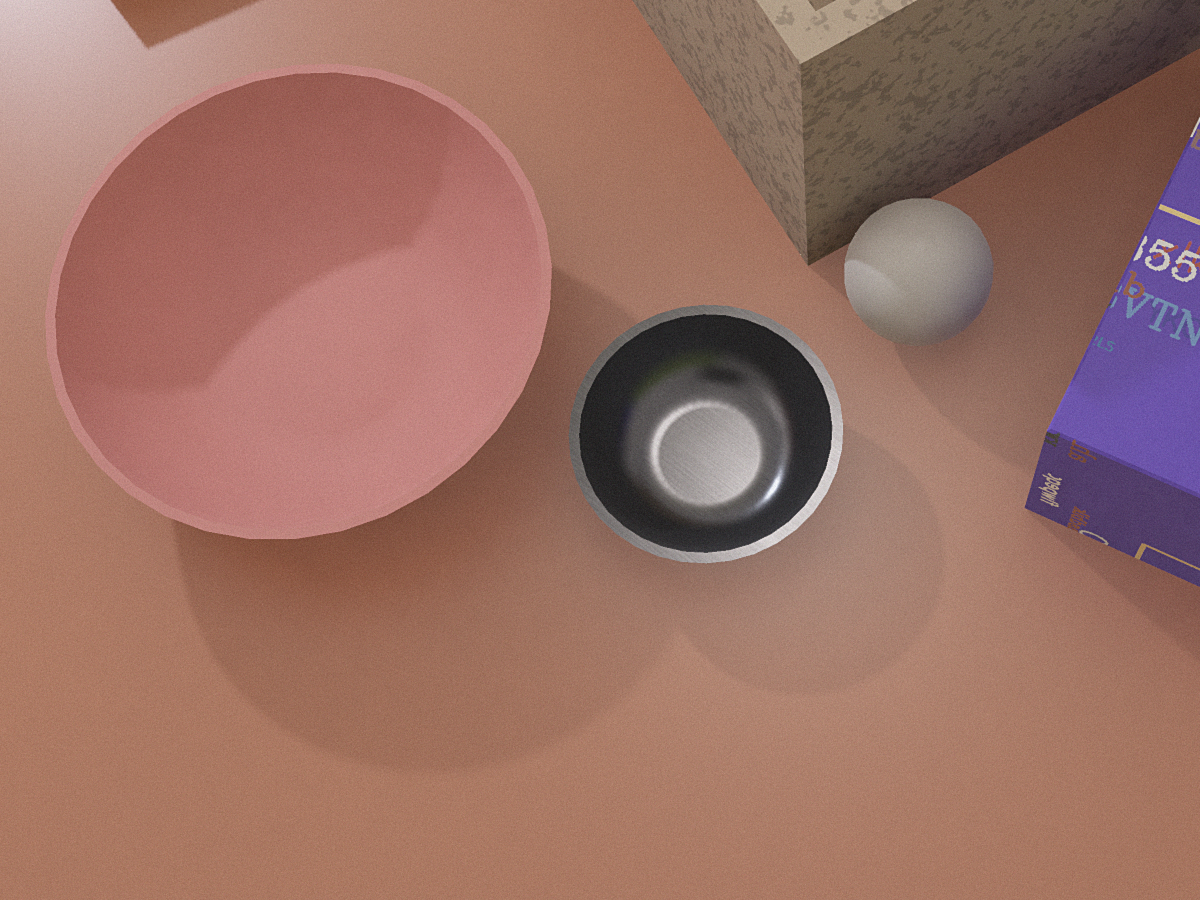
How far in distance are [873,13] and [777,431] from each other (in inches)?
5.39

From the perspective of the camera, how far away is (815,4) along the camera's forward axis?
0.62 meters

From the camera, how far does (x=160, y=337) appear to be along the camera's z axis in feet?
1.98

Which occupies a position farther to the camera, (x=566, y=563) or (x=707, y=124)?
(x=707, y=124)

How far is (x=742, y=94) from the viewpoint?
561 mm

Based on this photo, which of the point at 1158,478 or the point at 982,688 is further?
the point at 982,688

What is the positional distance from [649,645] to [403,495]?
0.08 meters

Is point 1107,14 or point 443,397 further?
point 443,397

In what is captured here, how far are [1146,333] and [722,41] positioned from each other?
0.14m

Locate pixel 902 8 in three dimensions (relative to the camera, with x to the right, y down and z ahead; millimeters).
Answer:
(75, -110, 488)

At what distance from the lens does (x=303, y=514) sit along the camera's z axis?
1.856 ft

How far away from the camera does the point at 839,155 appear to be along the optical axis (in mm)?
543

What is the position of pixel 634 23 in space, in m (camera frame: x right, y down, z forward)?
(0.011, -0.137, 0.633)

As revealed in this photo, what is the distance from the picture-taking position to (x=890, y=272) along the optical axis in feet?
1.81

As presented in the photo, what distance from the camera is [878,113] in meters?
0.53

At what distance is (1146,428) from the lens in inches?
19.69

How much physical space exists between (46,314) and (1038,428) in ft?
0.96
